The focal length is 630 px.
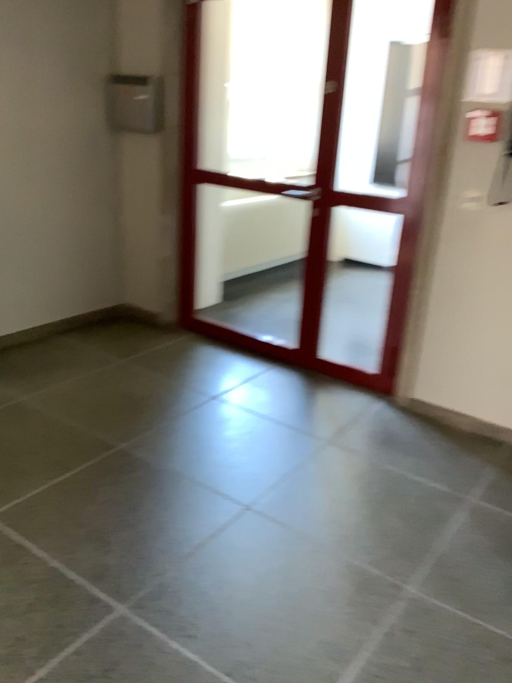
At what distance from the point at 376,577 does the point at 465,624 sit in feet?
1.05

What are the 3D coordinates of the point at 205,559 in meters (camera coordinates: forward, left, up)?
(2.24, 0.18, -0.77)

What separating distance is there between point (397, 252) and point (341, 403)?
0.86 meters

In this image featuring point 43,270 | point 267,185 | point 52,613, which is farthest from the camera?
point 43,270

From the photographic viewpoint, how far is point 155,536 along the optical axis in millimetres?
2334

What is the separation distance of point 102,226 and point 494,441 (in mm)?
2861

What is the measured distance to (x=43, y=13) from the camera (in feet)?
11.7

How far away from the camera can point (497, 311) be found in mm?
3070

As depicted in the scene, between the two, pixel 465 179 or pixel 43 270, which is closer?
pixel 465 179

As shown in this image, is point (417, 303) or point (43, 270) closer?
point (417, 303)

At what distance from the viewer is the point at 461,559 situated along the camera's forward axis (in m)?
2.31

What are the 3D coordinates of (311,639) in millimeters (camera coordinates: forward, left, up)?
(1936, -169, -905)

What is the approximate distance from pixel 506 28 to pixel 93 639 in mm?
2866

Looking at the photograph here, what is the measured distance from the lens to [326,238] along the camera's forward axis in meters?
3.59

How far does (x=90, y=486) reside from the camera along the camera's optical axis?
2.60 m

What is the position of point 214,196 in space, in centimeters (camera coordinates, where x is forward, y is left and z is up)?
(443, 29, 102)

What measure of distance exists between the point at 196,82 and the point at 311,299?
156cm

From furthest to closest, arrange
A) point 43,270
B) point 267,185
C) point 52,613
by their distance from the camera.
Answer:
1. point 43,270
2. point 267,185
3. point 52,613

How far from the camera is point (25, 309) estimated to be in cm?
400

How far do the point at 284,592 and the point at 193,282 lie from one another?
2845 mm

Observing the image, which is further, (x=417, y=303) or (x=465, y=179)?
(x=417, y=303)

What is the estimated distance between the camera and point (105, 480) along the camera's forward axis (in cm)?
265

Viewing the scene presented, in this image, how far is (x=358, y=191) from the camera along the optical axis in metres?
3.42
